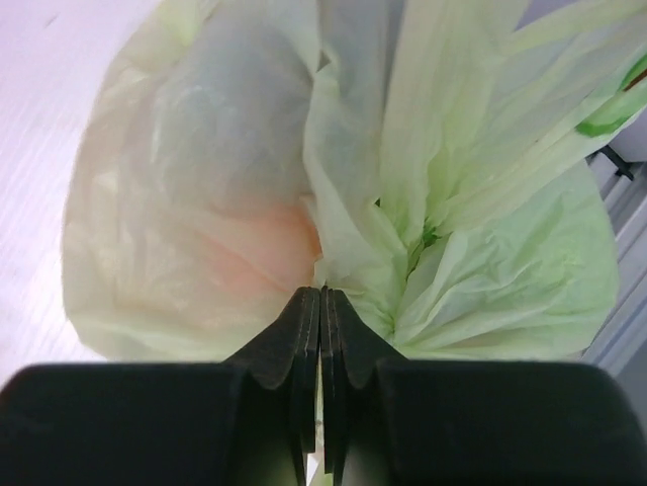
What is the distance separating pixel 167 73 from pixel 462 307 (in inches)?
7.45

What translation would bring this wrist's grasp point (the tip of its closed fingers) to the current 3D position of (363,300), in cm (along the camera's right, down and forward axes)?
(2.2, 0.8, 3.1)

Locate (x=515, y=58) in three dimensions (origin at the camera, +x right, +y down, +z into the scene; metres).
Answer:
(0.102, -0.096, 0.207)

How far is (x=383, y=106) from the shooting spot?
20.2cm

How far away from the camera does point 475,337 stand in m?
0.207

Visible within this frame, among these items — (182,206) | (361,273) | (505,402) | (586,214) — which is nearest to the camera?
(505,402)

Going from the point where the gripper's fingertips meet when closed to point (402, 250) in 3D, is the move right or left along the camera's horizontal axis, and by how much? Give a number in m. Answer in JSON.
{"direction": "right", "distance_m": 0.043}

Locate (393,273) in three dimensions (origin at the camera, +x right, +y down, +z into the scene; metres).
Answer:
(0.034, 0.015, 0.189)

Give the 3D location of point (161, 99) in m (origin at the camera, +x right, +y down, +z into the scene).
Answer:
(-0.079, -0.070, 0.194)

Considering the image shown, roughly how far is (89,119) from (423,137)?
16.7 cm

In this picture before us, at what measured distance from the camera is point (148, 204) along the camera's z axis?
202 millimetres

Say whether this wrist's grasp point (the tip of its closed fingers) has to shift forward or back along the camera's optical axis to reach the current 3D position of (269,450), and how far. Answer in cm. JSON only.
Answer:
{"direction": "back", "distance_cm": 9.9}

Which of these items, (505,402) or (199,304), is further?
(199,304)

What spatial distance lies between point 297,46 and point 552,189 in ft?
0.528

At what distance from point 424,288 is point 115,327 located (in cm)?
16.2

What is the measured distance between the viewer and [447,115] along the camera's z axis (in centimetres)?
20.6

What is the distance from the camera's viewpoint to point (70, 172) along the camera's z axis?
7.91 inches

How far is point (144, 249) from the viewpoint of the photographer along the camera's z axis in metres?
0.205

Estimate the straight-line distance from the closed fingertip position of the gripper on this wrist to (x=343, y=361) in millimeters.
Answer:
71

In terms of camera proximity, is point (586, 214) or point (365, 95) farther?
point (586, 214)

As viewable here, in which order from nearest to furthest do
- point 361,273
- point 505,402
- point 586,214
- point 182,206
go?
1. point 505,402
2. point 361,273
3. point 182,206
4. point 586,214

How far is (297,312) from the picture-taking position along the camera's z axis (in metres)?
0.113

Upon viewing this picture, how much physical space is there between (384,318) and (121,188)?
146 mm

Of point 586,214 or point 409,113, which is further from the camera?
point 586,214

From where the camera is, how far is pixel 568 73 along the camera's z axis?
20.6 cm

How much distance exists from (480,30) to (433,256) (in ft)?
0.390

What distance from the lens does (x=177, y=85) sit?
19.3cm
